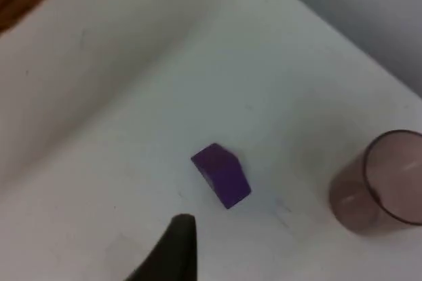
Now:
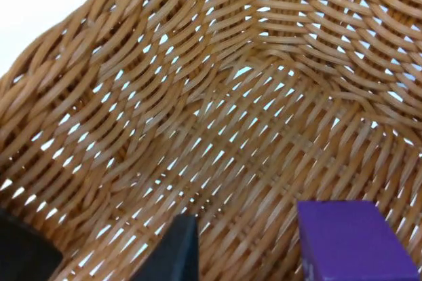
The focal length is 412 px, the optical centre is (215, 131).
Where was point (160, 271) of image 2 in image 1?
on the gripper
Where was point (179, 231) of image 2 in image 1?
on the gripper
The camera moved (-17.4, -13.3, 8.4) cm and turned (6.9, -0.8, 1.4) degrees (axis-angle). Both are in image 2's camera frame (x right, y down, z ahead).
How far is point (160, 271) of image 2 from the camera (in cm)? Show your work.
Same point in image 1: it moves with the camera, so can't triangulate
Depth ~ 8.3 cm
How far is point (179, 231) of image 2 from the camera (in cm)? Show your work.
Same point in image 1: it moves with the camera, so can't triangulate
Depth ~ 10.2 cm
